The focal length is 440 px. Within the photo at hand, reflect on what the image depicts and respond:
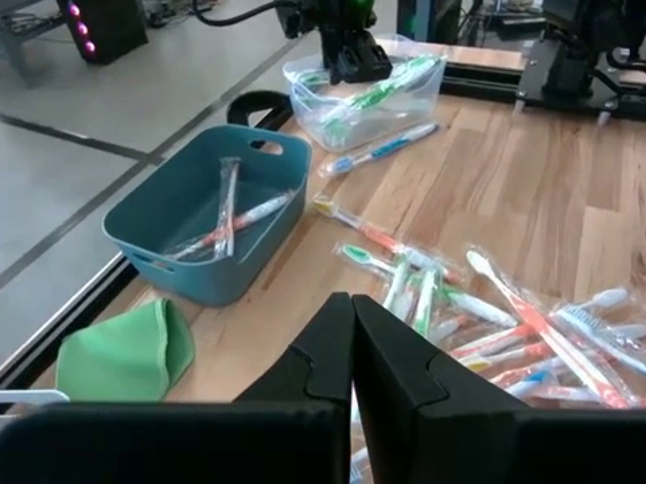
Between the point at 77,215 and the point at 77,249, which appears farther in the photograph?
the point at 77,215

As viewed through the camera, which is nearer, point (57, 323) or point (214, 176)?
point (57, 323)

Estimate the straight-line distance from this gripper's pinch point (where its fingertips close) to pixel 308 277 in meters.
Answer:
0.330

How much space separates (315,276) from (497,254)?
18.4 cm

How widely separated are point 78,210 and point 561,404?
6.782ft

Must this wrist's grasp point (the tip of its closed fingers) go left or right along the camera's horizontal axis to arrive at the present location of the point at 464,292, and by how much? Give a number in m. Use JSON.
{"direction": "right", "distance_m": 0.124}

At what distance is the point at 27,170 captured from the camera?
2.203 m

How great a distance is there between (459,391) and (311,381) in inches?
0.83

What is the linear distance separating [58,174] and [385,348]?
251.3 centimetres

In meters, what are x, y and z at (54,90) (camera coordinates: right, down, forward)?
(-1.807, -1.020, 2.860)

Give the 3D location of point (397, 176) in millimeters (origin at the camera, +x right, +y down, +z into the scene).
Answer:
(92, -81, 543)

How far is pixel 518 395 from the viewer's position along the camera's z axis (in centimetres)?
32.3

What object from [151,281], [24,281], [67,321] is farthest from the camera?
[24,281]

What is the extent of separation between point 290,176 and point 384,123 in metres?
0.181

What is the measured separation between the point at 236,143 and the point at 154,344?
0.254 metres

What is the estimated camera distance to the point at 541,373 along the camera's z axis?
0.335m

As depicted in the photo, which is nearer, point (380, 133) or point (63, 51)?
point (380, 133)

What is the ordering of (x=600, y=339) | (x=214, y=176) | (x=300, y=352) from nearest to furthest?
(x=300, y=352), (x=600, y=339), (x=214, y=176)

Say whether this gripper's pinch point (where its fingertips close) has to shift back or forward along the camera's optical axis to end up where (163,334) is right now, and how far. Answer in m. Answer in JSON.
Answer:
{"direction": "forward", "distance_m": 0.266}

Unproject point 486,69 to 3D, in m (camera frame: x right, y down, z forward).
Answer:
(0.259, -0.274, 0.696)

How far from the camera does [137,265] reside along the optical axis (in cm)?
40.6

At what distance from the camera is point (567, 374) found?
13.17 inches

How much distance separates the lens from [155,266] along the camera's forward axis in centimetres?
39.0

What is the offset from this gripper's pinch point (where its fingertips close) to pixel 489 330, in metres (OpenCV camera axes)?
(0.136, 0.056, 0.267)

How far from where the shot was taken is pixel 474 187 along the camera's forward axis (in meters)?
0.520

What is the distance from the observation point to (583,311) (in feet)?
1.166

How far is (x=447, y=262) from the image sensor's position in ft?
1.436
